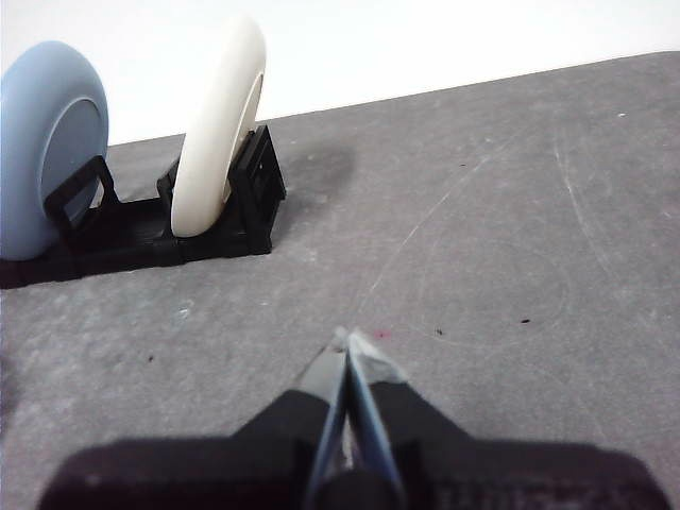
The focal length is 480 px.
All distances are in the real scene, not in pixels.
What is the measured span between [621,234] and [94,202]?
52.1cm

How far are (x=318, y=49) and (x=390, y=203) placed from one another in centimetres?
36.9

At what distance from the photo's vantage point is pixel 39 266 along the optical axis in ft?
1.423

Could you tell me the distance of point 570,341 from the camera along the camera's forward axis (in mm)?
277

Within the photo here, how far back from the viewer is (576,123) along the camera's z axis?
0.530 meters

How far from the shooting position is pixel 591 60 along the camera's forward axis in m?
0.705

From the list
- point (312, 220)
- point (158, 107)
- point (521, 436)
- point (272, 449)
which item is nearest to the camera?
point (272, 449)

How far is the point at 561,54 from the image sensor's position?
70.3 cm

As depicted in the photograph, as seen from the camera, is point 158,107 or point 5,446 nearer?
point 5,446

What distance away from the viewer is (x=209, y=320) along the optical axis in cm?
35.4

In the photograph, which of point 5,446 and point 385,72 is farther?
point 385,72

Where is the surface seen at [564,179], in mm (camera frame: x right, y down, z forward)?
(194, -67, 432)

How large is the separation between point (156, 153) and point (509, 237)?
550 mm

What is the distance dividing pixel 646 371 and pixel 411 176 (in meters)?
0.297

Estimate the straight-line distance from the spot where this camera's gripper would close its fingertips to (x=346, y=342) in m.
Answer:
0.010

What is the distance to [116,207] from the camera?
510 millimetres

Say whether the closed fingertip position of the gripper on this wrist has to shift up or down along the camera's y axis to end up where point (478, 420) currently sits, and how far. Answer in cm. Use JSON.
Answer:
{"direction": "down", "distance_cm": 5.9}

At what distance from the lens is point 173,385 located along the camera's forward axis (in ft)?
1.001

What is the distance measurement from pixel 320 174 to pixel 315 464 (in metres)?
0.482

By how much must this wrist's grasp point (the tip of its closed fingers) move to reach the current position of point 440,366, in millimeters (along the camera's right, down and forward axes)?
(54, 40, 145)

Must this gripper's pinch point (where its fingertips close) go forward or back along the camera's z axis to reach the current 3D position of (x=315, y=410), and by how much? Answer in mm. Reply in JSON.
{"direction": "back", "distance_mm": 46}

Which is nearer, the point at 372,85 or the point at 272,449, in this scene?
the point at 272,449

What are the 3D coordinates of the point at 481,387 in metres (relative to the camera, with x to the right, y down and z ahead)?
(0.073, 0.073, 0.261)

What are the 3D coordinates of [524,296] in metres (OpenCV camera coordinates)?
(0.115, 0.028, 0.315)

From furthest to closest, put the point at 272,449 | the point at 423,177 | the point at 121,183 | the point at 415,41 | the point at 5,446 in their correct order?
the point at 415,41 > the point at 121,183 > the point at 423,177 > the point at 5,446 > the point at 272,449

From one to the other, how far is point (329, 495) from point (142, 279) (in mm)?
365

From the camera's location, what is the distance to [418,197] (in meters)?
0.455
